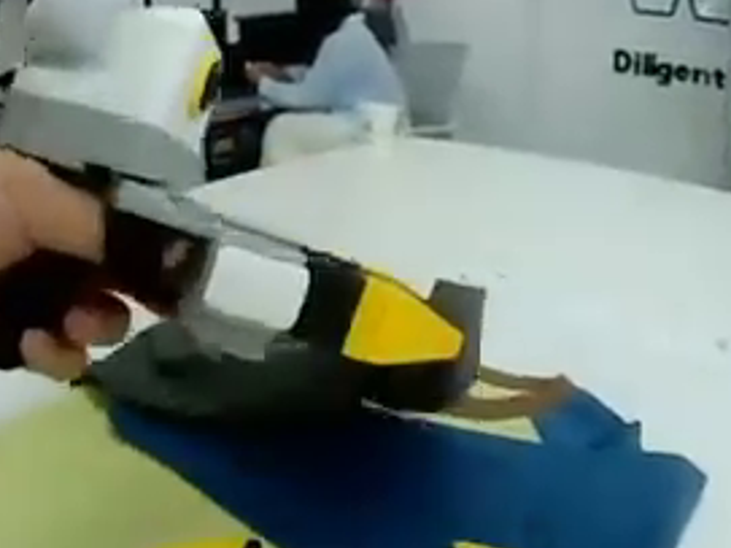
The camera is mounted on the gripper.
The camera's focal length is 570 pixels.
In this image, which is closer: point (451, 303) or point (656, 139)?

point (451, 303)

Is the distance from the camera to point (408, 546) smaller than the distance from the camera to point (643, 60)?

yes

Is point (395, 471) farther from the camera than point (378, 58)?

no

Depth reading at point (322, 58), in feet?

6.8

